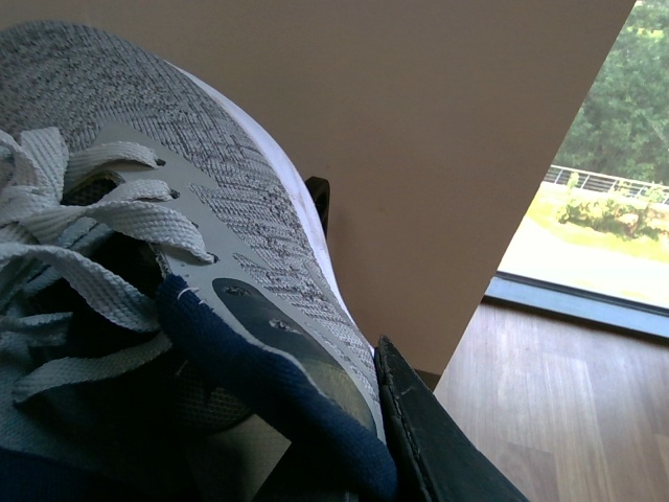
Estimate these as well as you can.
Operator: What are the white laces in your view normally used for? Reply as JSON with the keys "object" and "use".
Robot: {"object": "white laces", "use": "tightening and fastening a shoe on the foot"}
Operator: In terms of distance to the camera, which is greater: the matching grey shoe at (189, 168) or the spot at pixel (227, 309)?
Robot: In terms of distance to the camera, between the matching grey shoe at (189, 168) and the spot at pixel (227, 309) the larger belongs to the matching grey shoe at (189, 168).
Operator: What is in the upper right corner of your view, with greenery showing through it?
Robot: It is a large window or glass door looking outside.
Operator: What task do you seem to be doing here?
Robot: I seem to be handling a shoe, probably to pick it up or put it somewhere.
